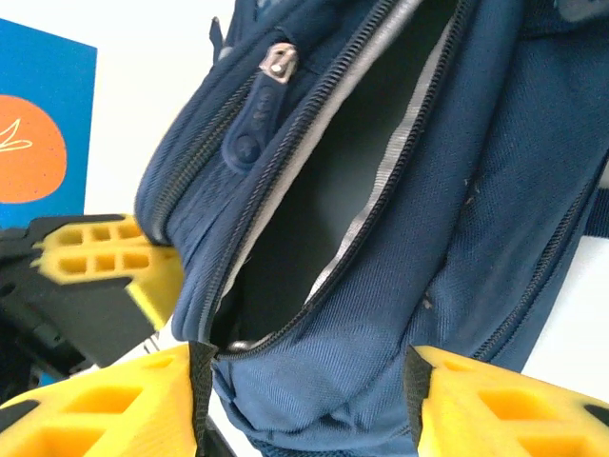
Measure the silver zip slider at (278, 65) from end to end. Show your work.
True size ≈ 1.2 cm
Edge pixels: (272, 77), (290, 44)
Size in the image = √((290 - 272)² + (77 - 44)²) = 38 px
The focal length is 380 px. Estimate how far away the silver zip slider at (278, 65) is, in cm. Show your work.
Distance from the camera = focal length × true size / size in the image = 380 × 1.2 / 38 = 12.0 cm
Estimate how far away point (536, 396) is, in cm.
6.6
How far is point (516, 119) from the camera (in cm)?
12.2
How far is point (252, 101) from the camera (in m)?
0.112
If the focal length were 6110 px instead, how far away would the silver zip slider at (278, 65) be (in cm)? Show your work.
Distance from the camera = focal length × true size / size in the image = 6110 × 1.2 / 38 = 192.9 cm
